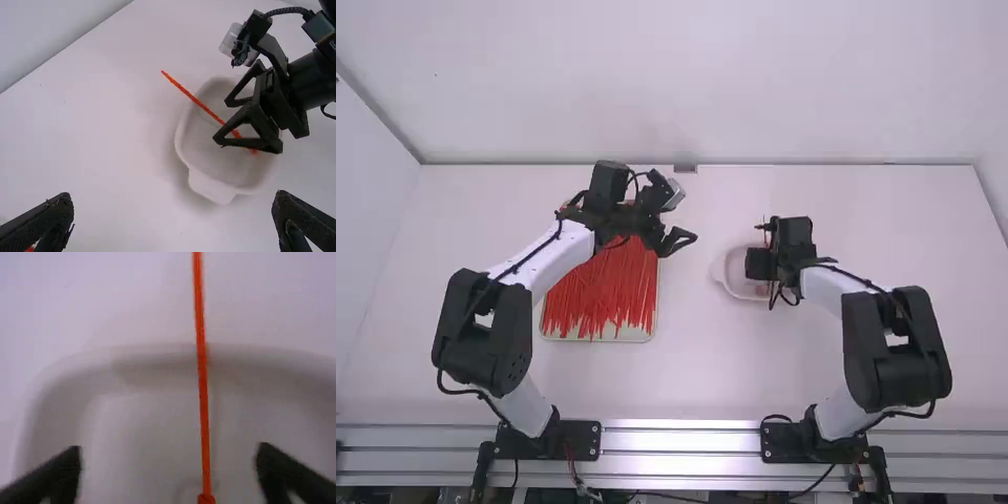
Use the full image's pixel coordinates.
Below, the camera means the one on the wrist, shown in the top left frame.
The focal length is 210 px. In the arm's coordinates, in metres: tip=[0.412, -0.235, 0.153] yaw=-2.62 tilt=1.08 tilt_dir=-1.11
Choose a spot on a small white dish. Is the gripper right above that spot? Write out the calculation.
Small white dish: pixel (210, 188)
Where the gripper would land: (156, 245)
Gap right in the picture ≈ 0.062 m
Gap up in the picture ≈ 0.059 m
Picture right, in the arm's axes = (cos(yaw), sin(yaw)) = (cos(-2.62), sin(-2.62)) = (-0.867, -0.498)
Picture up, in the arm's axes = (-sin(yaw), cos(yaw)) = (0.498, -0.867)
Move = gap right · picture right + gap up · picture up = 0.062 · (-0.867, -0.498) + 0.059 · (0.498, -0.867) = (-0.024, -0.082) m
Goal = tip + move = (0.412, -0.235) + (-0.024, -0.082) = (0.388, -0.317) m
Length of the move = √((-0.024)² + (-0.082)²) = 0.085 m
Lined up (within 0.02 m)? 0.085 ≥ 0.02, so no
